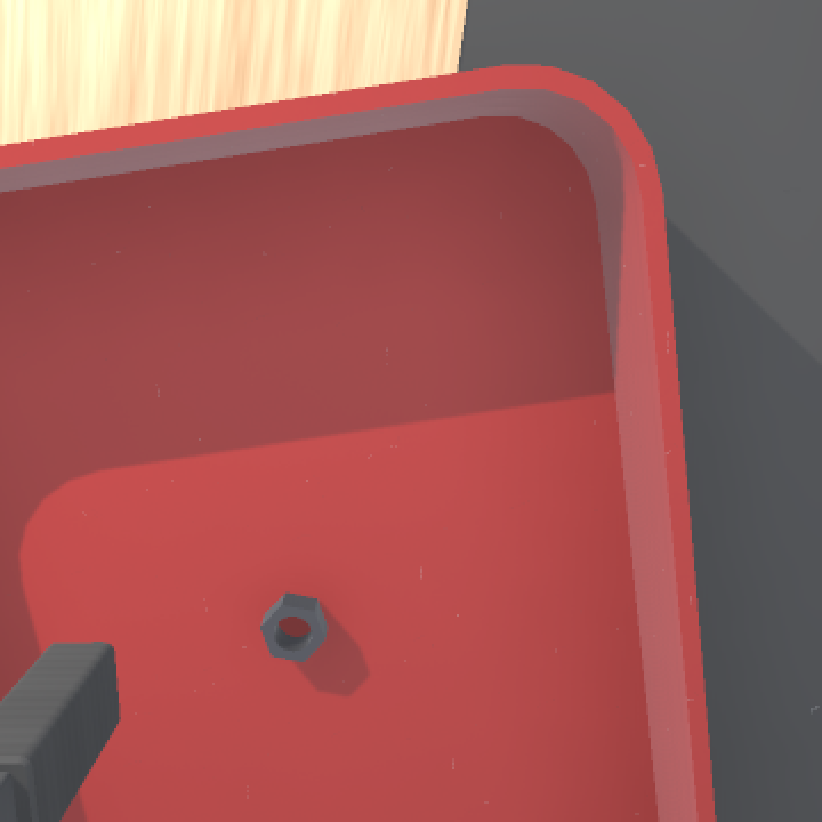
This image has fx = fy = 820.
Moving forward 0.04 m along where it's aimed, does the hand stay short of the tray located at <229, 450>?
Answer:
Yes
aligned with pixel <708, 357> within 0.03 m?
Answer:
No
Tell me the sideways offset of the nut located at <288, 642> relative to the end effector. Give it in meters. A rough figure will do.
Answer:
I'd say 0.04 m to the left.
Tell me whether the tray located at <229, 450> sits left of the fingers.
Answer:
Yes
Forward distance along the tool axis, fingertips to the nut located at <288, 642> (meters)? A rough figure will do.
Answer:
0.07 m from the fingertips.
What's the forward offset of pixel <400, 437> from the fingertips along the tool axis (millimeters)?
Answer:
I'd say 72 mm.
